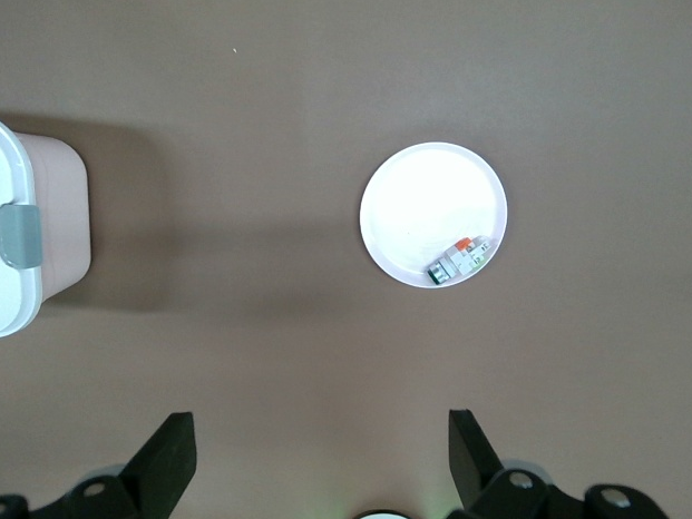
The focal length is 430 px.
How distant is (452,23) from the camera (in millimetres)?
509

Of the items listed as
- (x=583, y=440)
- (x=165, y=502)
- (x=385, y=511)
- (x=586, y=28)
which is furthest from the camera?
(x=385, y=511)

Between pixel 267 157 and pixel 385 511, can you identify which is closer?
pixel 267 157

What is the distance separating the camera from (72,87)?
1.798ft

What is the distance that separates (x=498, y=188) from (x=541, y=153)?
0.229 feet

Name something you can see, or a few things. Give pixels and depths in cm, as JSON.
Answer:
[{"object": "pink plate", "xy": [419, 205], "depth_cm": 55.7}, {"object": "white box", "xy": [19, 232], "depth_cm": 42.7}]

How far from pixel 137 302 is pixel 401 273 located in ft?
1.22

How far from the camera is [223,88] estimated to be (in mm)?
539

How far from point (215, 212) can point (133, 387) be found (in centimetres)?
29.7

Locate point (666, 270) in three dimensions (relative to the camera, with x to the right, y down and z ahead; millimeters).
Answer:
(423, 14, 559)

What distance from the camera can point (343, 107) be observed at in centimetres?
53.7

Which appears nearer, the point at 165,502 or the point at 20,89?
the point at 165,502

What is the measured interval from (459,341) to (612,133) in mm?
327

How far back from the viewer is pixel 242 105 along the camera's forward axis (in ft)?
1.78

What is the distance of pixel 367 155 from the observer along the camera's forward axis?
1.799 ft

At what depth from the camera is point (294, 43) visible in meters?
0.52

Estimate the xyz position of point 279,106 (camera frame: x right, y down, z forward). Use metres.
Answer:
(-0.084, -0.192, 0.541)

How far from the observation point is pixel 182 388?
2.078 ft
